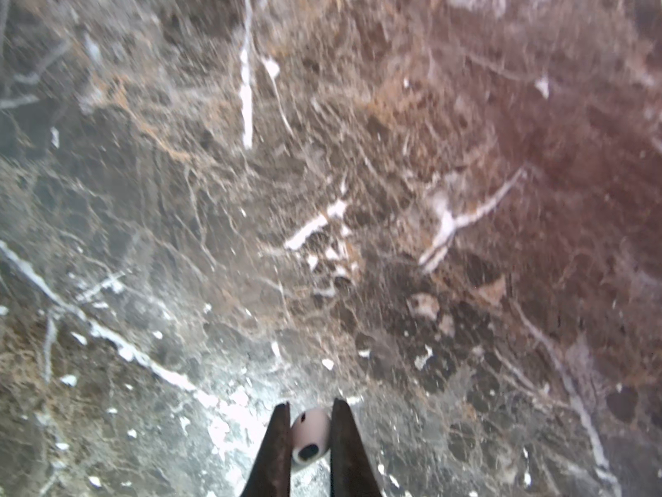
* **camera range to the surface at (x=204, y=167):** 14.8 centimeters.
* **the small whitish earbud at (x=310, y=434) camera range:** 8.0 centimeters.
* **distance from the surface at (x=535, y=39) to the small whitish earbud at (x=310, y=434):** 20.4 centimeters.
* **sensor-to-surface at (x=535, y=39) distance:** 15.8 centimeters.
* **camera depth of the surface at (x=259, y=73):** 15.0 centimeters.
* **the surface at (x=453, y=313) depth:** 15.3 centimeters.
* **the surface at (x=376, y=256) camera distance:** 15.2 centimeters.
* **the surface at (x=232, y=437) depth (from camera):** 14.6 centimeters.
